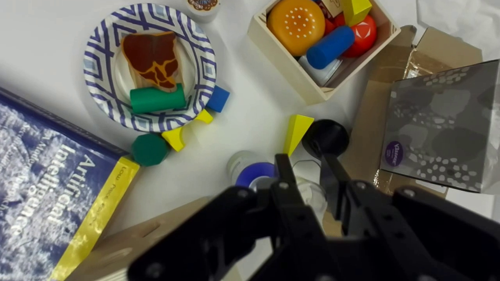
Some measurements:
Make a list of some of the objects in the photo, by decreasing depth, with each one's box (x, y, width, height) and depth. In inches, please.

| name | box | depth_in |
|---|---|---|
| cardboard box | [341, 26, 141, 171] | 15.0 |
| yellow triangular block | [283, 115, 31, 41] | 15.0 |
| toy burger bun | [334, 13, 43, 45] | 14.4 |
| wooden box | [248, 0, 152, 105] | 13.9 |
| yellow triangular block | [195, 109, 18, 15] | 13.9 |
| yellow triangular block | [161, 127, 24, 25] | 13.8 |
| patterned paper plate | [84, 4, 132, 128] | 13.7 |
| toy burger bun | [267, 0, 58, 57] | 13.5 |
| green cylinder block | [130, 84, 56, 30] | 13.3 |
| blue textbook | [0, 87, 139, 194] | 12.3 |
| grey tissue box | [380, 60, 120, 134] | 11.1 |
| cardboard box | [66, 197, 175, 84] | 10.8 |

